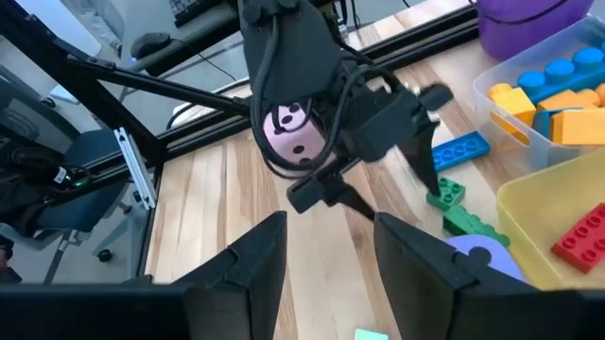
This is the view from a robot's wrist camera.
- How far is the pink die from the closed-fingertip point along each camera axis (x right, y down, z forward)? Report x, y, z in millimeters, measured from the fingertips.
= -20, -55, 327
